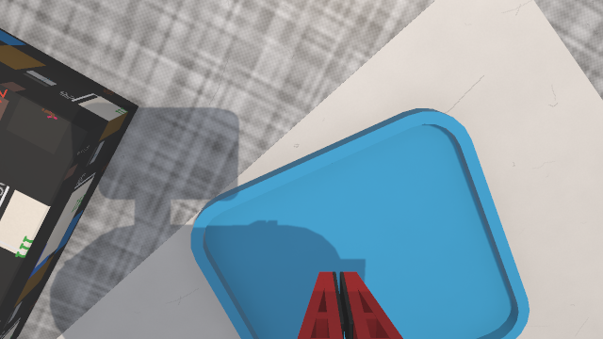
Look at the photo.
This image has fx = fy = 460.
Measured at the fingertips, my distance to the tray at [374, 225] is 14 centimetres.
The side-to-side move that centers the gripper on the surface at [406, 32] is 4 centimetres right.
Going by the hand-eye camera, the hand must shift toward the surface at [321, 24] up.
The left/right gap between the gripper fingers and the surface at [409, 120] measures 5 centimetres right.
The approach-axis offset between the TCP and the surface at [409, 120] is 12 centimetres.
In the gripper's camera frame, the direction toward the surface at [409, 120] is up.
